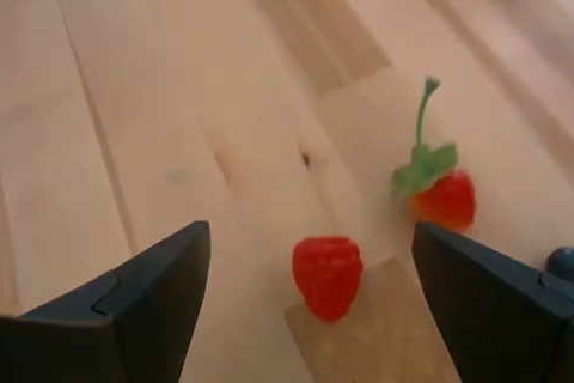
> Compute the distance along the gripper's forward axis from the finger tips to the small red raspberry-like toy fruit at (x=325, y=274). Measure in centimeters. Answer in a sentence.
In the gripper's forward direction, the gap from the tips to the small red raspberry-like toy fruit at (x=325, y=274) measures 0.5cm.
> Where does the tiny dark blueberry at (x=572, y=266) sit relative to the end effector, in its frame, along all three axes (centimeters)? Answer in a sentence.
The three-part move needed to put the fingertips on the tiny dark blueberry at (x=572, y=266) is 8.3cm right, 1.6cm down and 1.0cm forward.
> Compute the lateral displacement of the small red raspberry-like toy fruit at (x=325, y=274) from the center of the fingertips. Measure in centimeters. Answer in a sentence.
The lateral move that lines the hand up with the small red raspberry-like toy fruit at (x=325, y=274) is 0.3cm right.
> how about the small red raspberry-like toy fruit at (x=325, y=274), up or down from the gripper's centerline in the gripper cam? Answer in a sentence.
In the camera picture, the vertical way to aim at the small red raspberry-like toy fruit at (x=325, y=274) is down.
